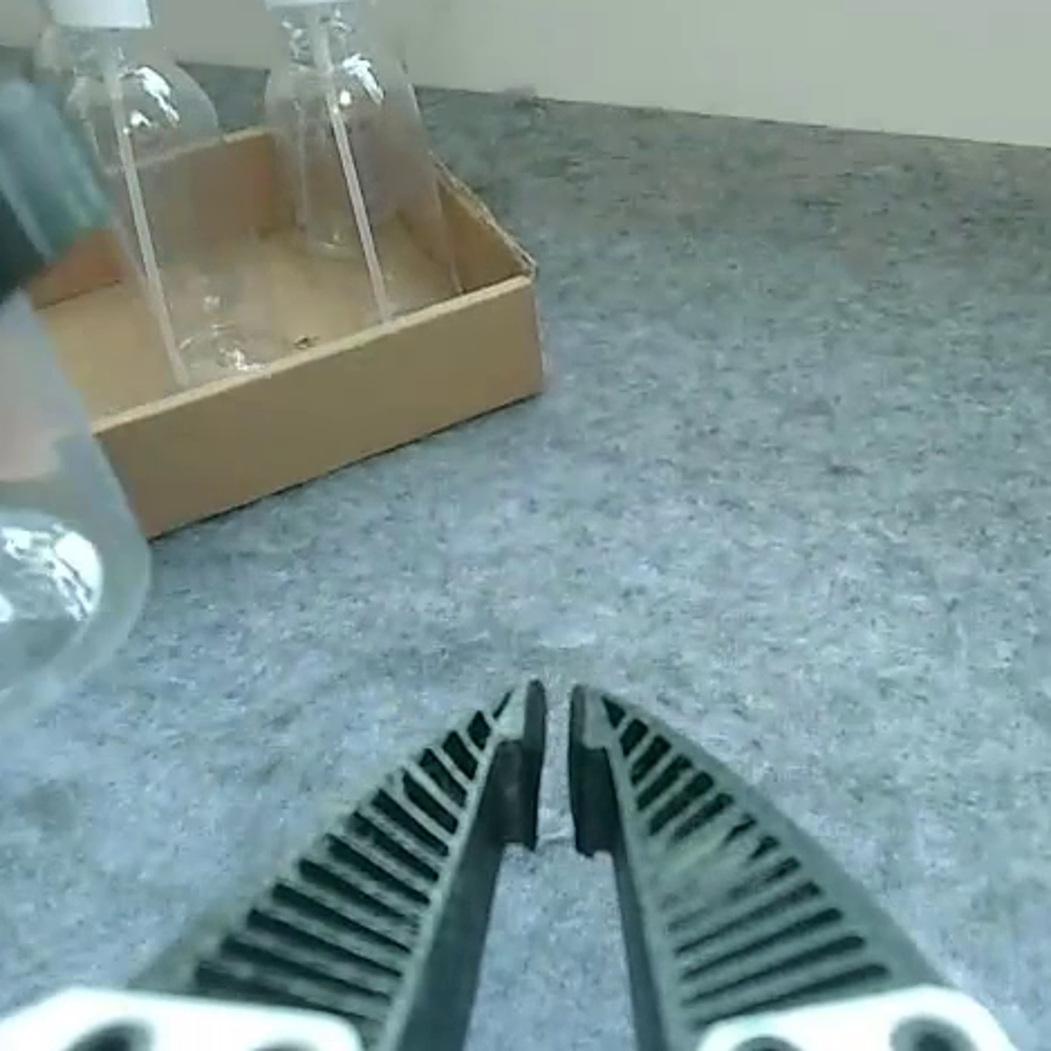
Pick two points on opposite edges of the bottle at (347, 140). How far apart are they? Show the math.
Actual span ≈ 4.1 cm
Endpoints: (280, 160), (420, 120)
Apparent span = √((420 - 280)² + (160 - 120)²) = 146 px
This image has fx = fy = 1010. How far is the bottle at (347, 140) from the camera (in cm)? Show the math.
Depth = focal length × actual span / apparent span = 1010 × 4.1 / 146 = 28.4 cm
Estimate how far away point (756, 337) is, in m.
0.33
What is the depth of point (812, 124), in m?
0.43
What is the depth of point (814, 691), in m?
0.23
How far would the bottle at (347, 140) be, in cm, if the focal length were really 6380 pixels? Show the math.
Depth = focal length × actual span / apparent span = 6380 × 4.1 / 146 = 179.2 cm
